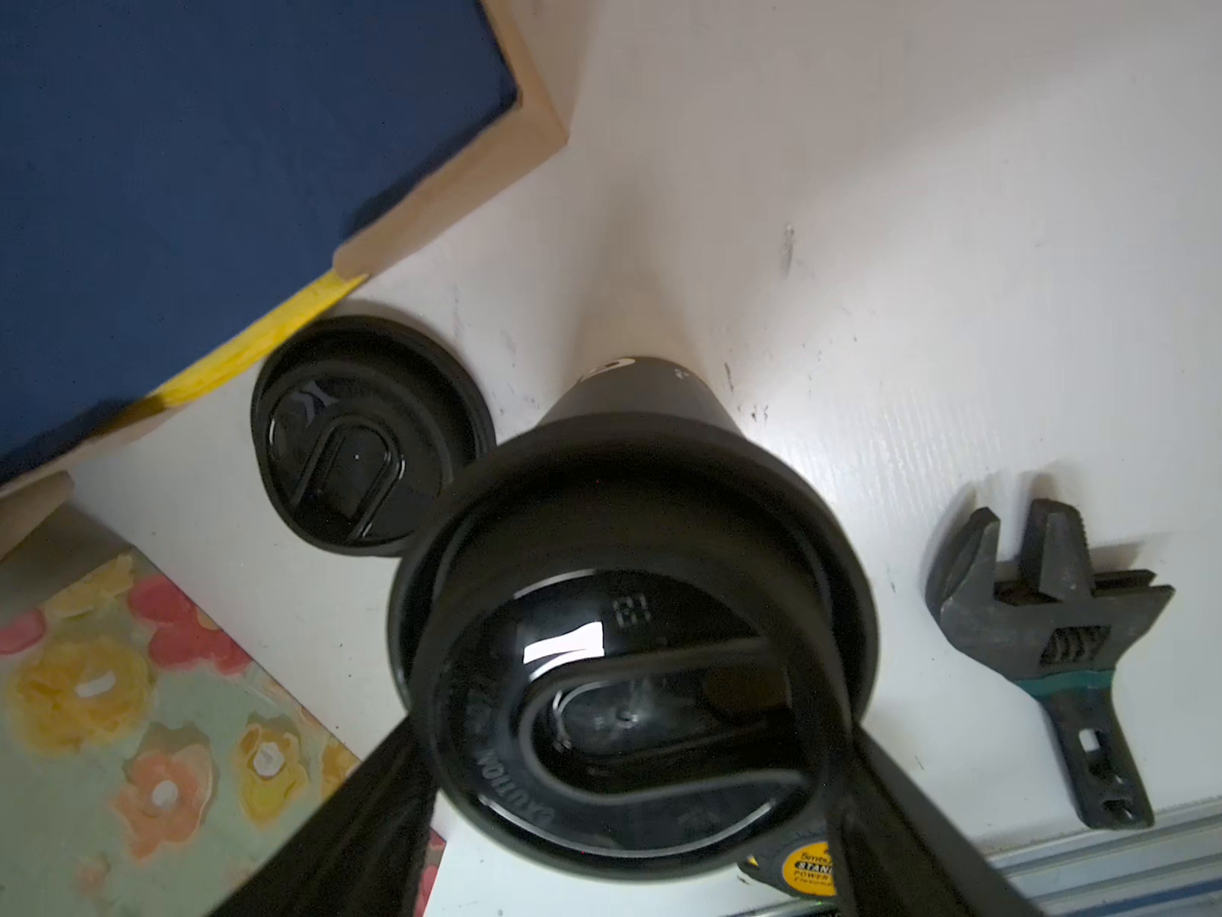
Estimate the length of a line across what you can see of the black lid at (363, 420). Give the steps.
Actual size ≈ 8.1 cm
Opposite edges: (281, 516), (433, 341)
Apparent size = √((433 - 281)² + (516 - 341)²) = 232 px
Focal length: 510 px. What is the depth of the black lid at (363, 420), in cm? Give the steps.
Depth = focal length · actual size / apparent size = 510 · 8.1 / 232 = 17.8 cm
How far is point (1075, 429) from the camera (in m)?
0.190
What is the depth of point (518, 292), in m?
0.178
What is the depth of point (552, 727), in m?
0.080
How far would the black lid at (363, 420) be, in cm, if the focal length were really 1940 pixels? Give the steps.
Depth = focal length · actual size / apparent size = 1940 · 8.1 / 232 = 67.7 cm
